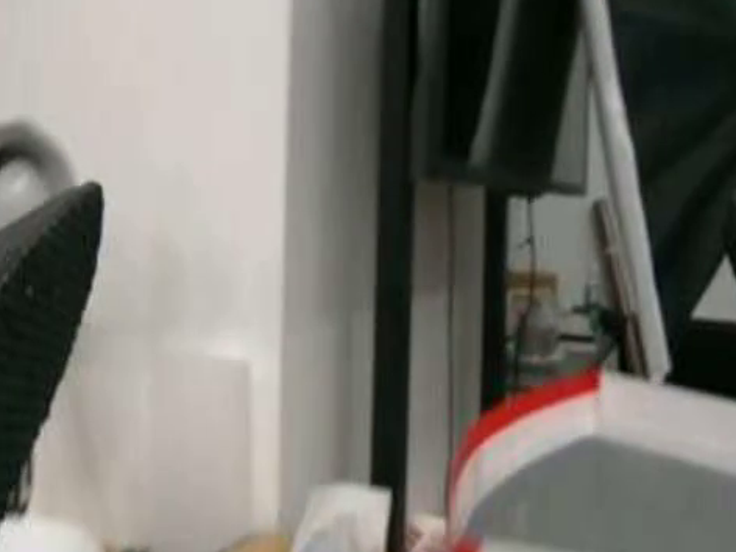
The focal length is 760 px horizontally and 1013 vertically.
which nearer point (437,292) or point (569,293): Point (437,292)
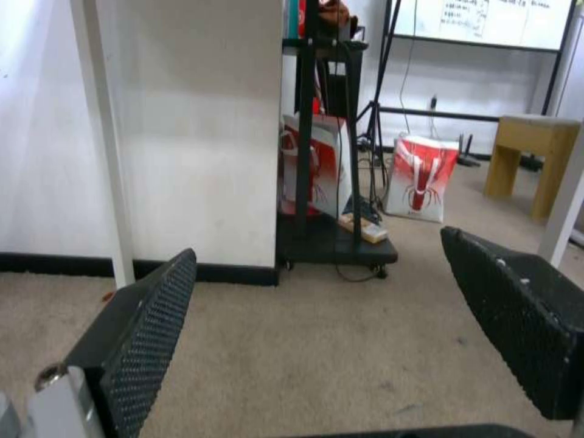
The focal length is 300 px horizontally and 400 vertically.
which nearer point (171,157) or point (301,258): Point (171,157)
